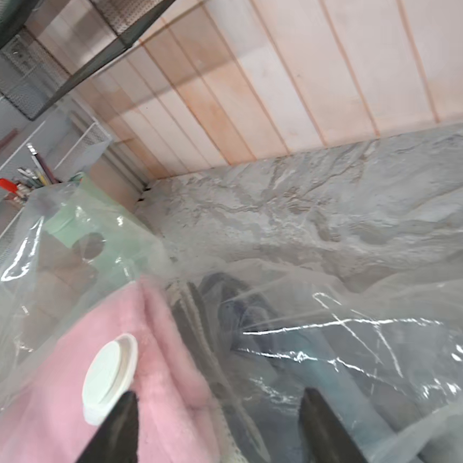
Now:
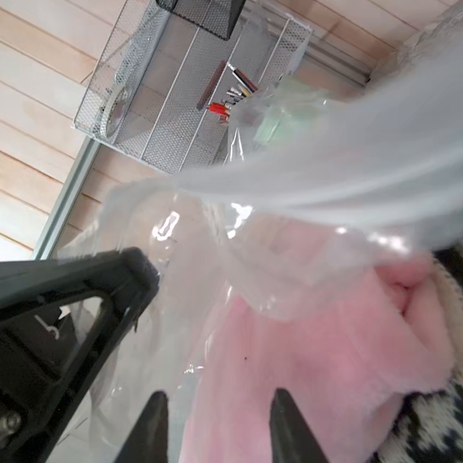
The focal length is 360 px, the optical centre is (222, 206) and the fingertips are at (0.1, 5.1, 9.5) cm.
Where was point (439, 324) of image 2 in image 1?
[211, 433]
